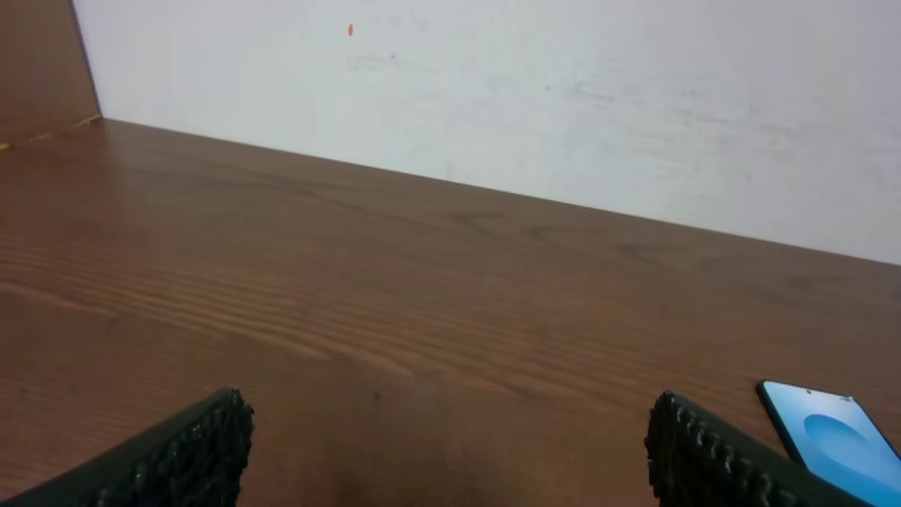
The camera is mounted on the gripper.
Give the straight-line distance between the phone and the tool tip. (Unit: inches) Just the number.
14.0
